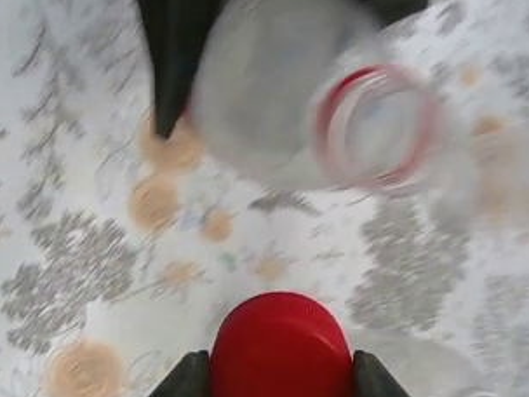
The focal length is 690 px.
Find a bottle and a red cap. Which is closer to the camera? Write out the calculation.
Bottle: pixel (301, 103), depth ≈ 18.2 cm
Red cap: pixel (279, 352), depth ≈ 14.0 cm
Comparison: 14.0 < 18.2
Closer to the camera: red cap
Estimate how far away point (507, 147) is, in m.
0.41
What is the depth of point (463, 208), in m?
0.49
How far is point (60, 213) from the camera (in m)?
0.38
